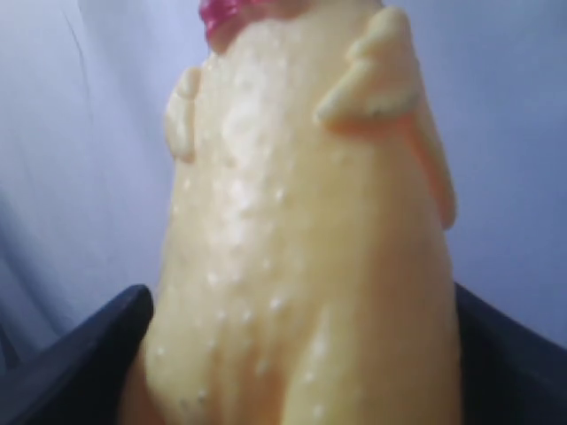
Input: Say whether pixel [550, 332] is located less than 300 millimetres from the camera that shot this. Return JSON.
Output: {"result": false}
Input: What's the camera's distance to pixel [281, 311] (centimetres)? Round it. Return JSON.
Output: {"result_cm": 7}
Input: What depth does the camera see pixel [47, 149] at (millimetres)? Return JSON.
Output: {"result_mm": 580}
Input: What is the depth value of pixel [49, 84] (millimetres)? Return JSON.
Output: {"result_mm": 544}
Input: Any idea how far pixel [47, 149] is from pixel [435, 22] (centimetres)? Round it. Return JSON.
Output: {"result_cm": 50}
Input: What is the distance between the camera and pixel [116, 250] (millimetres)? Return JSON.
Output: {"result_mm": 614}
